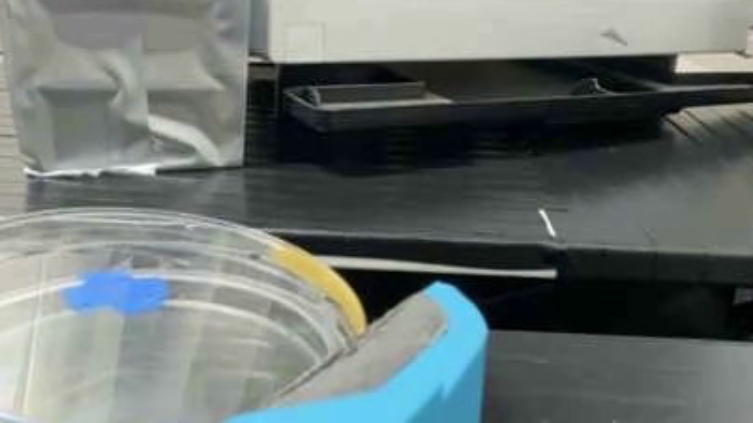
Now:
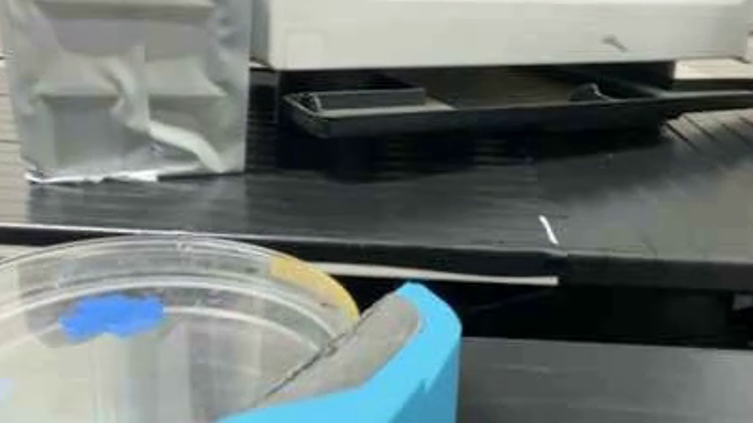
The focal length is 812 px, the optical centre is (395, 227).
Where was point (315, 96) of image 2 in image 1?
[314, 90]
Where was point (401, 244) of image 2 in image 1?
[401, 236]
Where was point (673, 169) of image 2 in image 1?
[674, 163]
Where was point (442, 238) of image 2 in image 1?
[442, 231]
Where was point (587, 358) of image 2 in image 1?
[586, 349]
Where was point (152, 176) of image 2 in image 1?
[151, 170]
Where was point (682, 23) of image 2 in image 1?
[683, 17]
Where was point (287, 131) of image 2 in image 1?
[286, 125]
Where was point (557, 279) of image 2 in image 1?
[556, 272]
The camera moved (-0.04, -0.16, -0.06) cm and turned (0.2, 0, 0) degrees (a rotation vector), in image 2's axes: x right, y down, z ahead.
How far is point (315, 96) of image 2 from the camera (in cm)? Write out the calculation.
Match in image 1: (314, 90)
Lens distortion: small
With the camera's turn undone = (314, 90) rotated by (-0.2, 0, 0) degrees = (314, 93)
Parallax in y = 93 − 96 = -3 px, too small to triangulate
Estimated depth ≈ 35.9 cm
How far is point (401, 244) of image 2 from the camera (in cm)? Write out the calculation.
Match in image 1: (401, 236)
Lens distortion: small
With the camera's turn undone = (401, 236) rotated by (-0.2, 0, 0) degrees = (401, 239)
Parallax in y = 239 − 244 = -5 px, too small to triangulate
Estimated depth ≈ 29.1 cm
